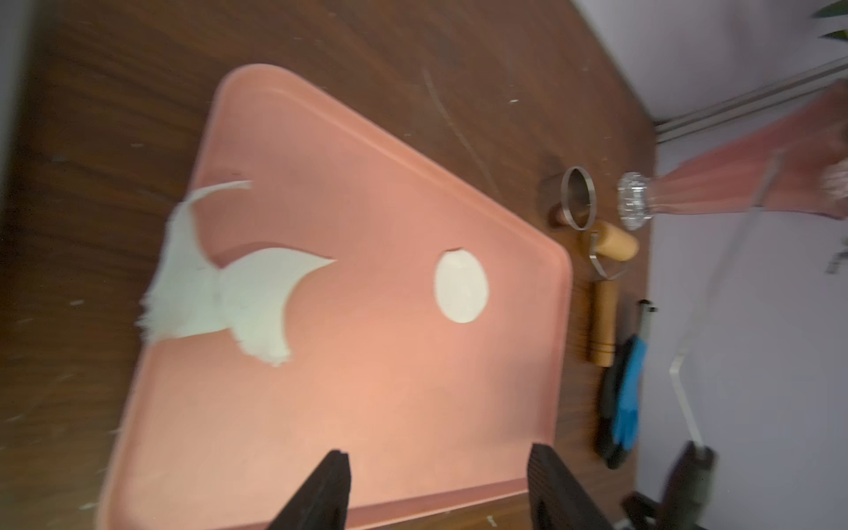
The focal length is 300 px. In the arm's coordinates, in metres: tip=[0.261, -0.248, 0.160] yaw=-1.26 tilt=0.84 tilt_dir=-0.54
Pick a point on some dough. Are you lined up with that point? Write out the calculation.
Dough: pixel (221, 284)
Where the gripper would land if it went straight down: (292, 370)
Offset right in the image ≈ -0.043 m
Offset up in the image ≈ 0.053 m
Image right, in the arm's axes = (cos(yaw), sin(yaw)) = (cos(-1.26), sin(-1.26)) = (0.306, -0.952)
Image up, in the arm's axes = (-sin(yaw), cos(yaw)) = (0.952, 0.306)
Move = offset right * image right + offset up * image up = -0.043 * (0.306, -0.952) + 0.053 * (0.952, 0.306) = (0.037, 0.057) m
New position = tip + move = (0.261, -0.248) + (0.037, 0.057) = (0.298, -0.191) m
Distance to move = sqrt(0.037^2 + 0.057^2) = 0.068 m
Lined up (within 0.02 m)? 0.068 >= 0.02, so no
